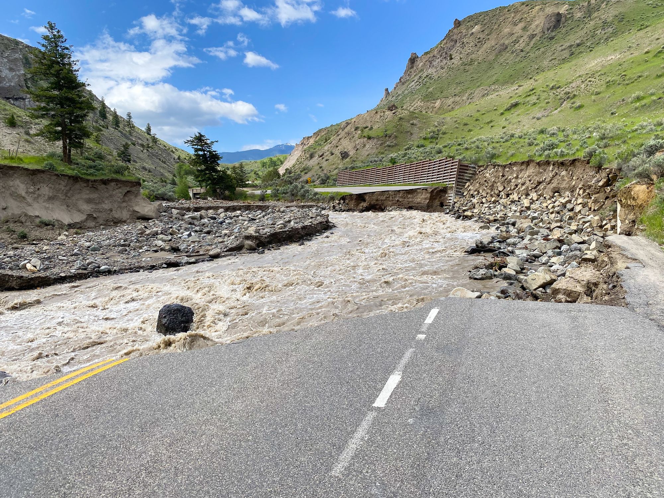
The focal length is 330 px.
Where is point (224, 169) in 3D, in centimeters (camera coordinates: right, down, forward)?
(-1384, -1026, 4288)

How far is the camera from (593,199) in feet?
52.3

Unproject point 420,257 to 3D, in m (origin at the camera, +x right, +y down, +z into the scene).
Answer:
(3.57, 0.35, 13.41)

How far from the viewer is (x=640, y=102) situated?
2836 cm

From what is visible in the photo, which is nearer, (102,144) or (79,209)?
(79,209)

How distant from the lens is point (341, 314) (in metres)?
7.46

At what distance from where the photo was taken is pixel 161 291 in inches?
408

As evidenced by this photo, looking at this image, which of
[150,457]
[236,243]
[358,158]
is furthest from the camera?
[358,158]

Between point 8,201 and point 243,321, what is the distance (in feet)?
56.0

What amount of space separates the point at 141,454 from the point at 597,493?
151 inches

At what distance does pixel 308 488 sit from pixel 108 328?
6797mm

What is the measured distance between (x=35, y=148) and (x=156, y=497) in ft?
193

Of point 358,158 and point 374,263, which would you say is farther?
point 358,158

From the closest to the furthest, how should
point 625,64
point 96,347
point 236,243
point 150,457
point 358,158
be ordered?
point 150,457, point 96,347, point 236,243, point 625,64, point 358,158

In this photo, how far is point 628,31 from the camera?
6325 centimetres

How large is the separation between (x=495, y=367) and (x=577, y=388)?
879mm

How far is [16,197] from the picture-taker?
55.3 ft

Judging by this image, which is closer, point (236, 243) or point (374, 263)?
point (374, 263)

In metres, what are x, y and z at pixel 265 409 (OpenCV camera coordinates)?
(-0.75, 1.81, 3.76)

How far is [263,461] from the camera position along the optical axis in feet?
9.79

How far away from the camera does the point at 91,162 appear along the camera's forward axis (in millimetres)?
29172

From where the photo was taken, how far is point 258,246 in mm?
17297

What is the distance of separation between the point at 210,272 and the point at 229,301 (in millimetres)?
4043
